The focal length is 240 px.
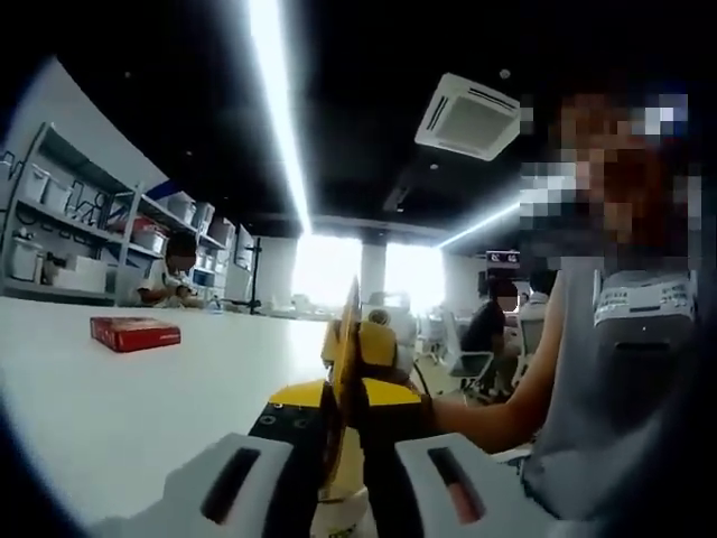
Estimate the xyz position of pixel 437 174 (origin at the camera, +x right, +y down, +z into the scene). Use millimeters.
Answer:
(1176, -1357, 2932)

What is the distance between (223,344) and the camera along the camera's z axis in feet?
2.104

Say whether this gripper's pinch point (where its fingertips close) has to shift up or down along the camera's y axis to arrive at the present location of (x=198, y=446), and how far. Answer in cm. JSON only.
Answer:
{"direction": "down", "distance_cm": 12.2}

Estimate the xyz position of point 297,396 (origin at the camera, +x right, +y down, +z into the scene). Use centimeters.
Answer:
(-2.4, 5.4, 9.1)

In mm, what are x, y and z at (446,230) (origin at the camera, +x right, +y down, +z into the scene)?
(1979, -889, 4667)

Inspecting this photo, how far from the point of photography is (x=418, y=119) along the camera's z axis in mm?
2001

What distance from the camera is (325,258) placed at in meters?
4.887

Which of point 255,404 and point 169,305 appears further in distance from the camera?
point 169,305

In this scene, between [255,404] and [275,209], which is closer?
[255,404]

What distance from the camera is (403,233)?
504.3 centimetres

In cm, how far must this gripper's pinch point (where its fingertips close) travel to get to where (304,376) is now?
40.0

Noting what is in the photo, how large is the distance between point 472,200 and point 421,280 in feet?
6.655

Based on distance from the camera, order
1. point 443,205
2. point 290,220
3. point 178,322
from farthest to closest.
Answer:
point 290,220, point 443,205, point 178,322

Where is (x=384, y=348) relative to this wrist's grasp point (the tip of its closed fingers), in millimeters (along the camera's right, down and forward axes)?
(26, 3, 37)

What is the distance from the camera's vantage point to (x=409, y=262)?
4.918m

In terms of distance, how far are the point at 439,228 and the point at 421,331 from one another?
2167mm

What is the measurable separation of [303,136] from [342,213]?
7.119 feet

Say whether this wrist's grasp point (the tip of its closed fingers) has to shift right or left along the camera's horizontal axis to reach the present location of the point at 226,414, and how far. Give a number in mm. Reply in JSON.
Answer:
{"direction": "left", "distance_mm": 160}

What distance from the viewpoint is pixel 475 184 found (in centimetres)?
295.3

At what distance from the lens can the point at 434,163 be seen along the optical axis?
2.708 metres

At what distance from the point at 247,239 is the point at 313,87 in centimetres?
162.0

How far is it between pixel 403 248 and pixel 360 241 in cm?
94.7

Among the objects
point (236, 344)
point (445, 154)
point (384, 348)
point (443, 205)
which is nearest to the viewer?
point (384, 348)

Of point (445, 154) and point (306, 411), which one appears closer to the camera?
point (306, 411)

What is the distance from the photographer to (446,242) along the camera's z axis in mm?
4872

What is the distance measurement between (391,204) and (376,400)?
4.129 metres

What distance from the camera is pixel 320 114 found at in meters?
2.099
